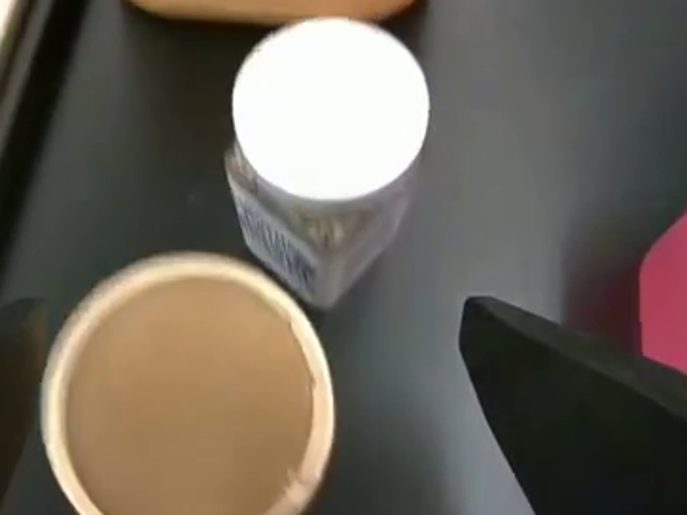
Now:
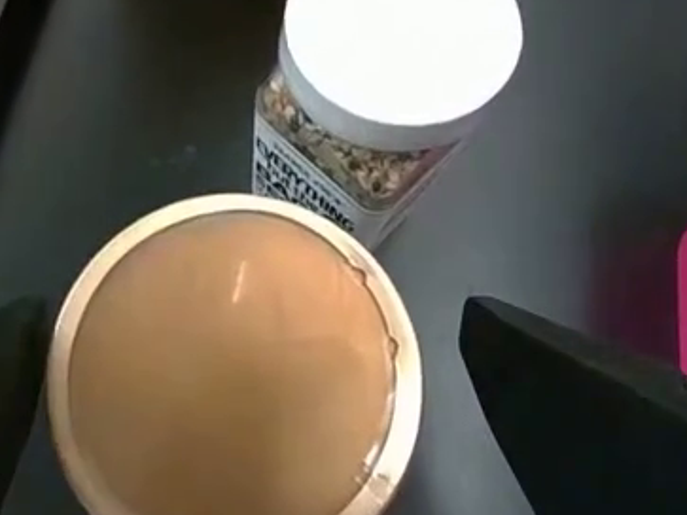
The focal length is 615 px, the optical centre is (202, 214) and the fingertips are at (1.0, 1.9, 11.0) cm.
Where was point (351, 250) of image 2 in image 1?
[283, 310]
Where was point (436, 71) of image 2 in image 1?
[354, 148]
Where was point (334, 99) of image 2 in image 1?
[273, 176]
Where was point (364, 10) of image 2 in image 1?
[295, 99]
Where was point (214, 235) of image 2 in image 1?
[175, 301]
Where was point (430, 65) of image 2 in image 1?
[349, 143]
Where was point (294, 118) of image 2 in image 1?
[255, 182]
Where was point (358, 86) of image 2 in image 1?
[291, 164]
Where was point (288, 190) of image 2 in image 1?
[264, 237]
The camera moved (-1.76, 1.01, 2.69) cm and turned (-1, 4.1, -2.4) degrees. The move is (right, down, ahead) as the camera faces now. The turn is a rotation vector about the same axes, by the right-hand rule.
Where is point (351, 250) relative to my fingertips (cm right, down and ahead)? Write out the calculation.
Match in image 1: (283, 310)
Lens distortion: small
Corrected for the turn = (283, 310) rotated by (1, -4.1, 2.4) degrees = (235, 301)
Parallax in x = 235 - 351 = -116 px
Pixels from centre = 235 - 202 = 33 px
Depth = (focal length · move right - pixels from centre · move ahead) / parallax = (615 · (-1.76) - 33 · 2.69) / (-116) = (-1082.4 - 88.77) / (-116) = -1171.17 / (-116) = 10.1 cm
Right of the camera = (x - centre x) · depth / focal length = (351 - 202) · 10.1 / 615 = 2.4 cm
Down from the camera = (y - centre y) · depth / focal length = (250 - 214) · 10.1 / 615 = 0.6 cm
From the fingertips = (right, down, depth) - fingertips = (2.4, 0.6, 10.1) - (1.0, 1.9, 11.0) = (1.4, -1.3, -0.9) cm
If I closed now, would that point be between the fingertips? maybe
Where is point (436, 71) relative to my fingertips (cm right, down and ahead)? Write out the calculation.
Match in image 1: (354, 148)
Lens distortion: small
Corrected for the turn = (354, 148) rotated by (1, -4.1, 2.4) degrees = (311, 144)
Parallax in x = 311 - 436 = -125 px
Pixels from centre = 311 - 202 = 109 px
Depth = (focal length · move right - pixels from centre · move ahead) / parallax = (615 · (-1.76) - 109 · 2.69) / (-125) = (-1082.4 - 293.21) / (-125) = -1375.61 / (-125) = 11.0 cm
Right of the camera = (x - centre x) · depth / focal length = (436 - 202) · 11.0 / 615 = 4.2 cm
Down from the camera = (y - centre y) · depth / focal length = (71 - 214) · 11.0 / 615 = -2.6 cm
From the fingertips = (right, down, depth) - fingertips = (4.2, -2.6, 11.0) - (1.0, 1.9, 11.0) = (3.2, -4.5, 0.0) cm
If I closed now, would that point be between the fingertips? no
